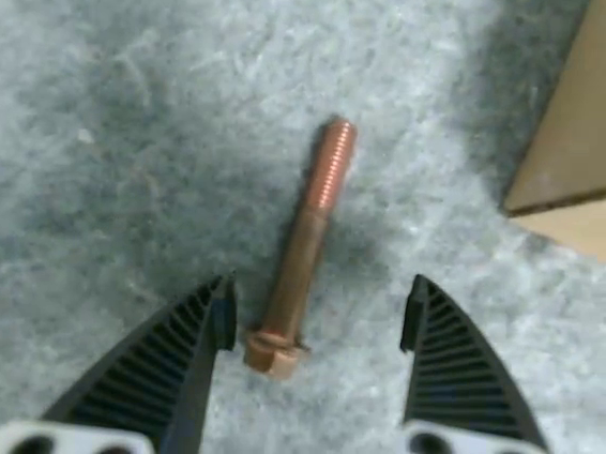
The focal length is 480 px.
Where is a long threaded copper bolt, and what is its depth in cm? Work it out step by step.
Pixel: (298, 267)
Edges: (266, 373), (354, 127)
Span in the image = √((354 - 266)² + (373 - 127)²) = 261 px
Physical span ≈ 7.3 cm
Depth = focal length · physical span / span in the image = 480 · 7.3 / 261 = 13.4 cm
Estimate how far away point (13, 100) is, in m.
0.150
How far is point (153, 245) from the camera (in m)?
0.142
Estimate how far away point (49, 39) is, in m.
0.153
